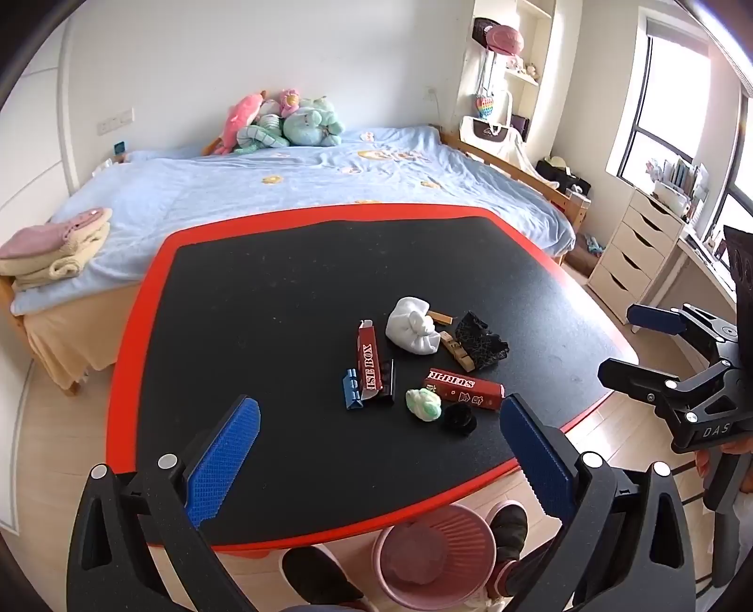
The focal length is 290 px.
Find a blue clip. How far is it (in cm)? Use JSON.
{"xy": [351, 391], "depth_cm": 24.8}
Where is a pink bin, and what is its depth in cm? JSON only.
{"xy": [471, 553], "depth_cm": 39.9}
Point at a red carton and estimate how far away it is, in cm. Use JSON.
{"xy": [370, 373], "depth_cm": 25.9}
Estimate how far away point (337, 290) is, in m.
0.367
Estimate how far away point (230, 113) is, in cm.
97.7
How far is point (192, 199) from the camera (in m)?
0.692
